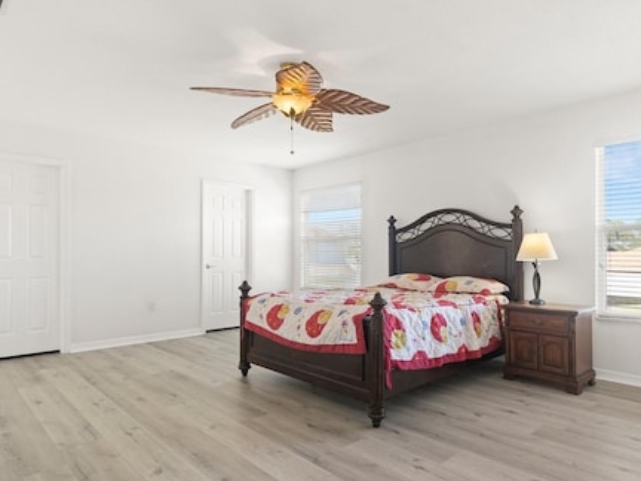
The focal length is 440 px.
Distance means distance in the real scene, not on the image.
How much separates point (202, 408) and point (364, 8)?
2809 mm

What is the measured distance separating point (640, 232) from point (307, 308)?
2889 mm

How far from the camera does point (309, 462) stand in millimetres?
2315

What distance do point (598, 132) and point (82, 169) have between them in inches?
210

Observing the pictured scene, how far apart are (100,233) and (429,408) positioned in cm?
419

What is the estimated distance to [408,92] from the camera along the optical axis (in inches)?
148

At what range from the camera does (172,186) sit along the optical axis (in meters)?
5.87

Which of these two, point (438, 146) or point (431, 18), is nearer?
point (431, 18)

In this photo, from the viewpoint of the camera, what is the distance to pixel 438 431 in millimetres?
2697

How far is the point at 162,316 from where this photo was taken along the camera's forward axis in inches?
225

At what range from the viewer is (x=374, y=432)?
8.87 ft

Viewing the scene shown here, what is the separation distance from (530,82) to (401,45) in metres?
1.28

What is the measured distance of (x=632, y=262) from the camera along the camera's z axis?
12.0ft

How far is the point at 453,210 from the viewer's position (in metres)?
4.86

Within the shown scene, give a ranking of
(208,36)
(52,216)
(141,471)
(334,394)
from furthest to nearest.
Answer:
(52,216), (334,394), (208,36), (141,471)

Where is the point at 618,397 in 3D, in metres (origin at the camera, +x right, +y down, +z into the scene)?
(2.30, 1.21, 3.24)

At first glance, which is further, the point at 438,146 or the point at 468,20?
the point at 438,146

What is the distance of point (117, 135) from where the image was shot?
17.2 ft

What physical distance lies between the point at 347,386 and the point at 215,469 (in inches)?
42.9

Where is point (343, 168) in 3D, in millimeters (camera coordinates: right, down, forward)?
(341, -1016, 6305)

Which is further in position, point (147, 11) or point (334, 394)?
point (334, 394)

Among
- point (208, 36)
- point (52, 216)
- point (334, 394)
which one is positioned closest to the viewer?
point (208, 36)

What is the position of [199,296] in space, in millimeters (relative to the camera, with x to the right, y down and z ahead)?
(-1644, 772, 6080)
